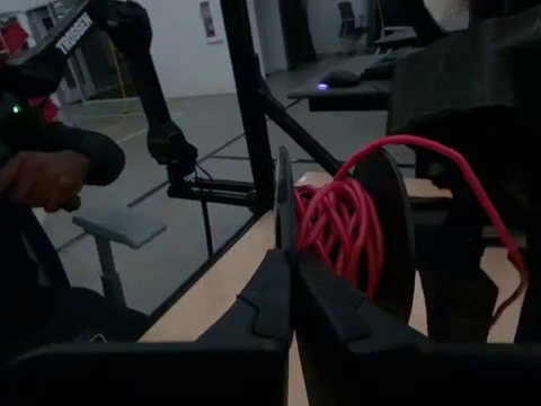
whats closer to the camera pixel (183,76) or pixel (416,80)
Pixel (416,80).
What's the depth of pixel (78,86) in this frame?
Roughly 5484 millimetres.
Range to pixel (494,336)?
Roughly 410 millimetres.
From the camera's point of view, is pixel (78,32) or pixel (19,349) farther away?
Pixel (19,349).
